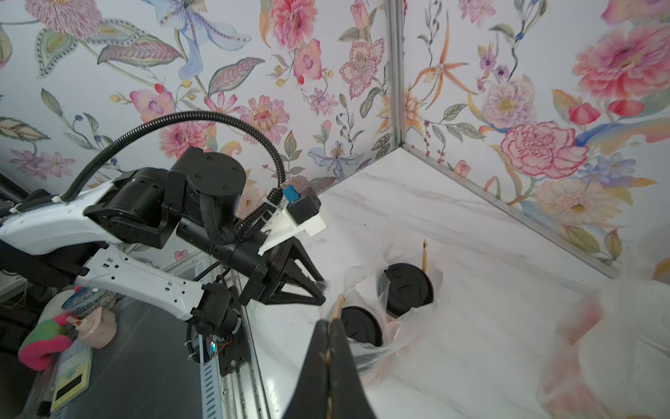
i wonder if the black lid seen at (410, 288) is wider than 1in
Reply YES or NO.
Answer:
YES
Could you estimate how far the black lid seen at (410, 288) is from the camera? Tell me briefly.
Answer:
About 14.4in from the camera.
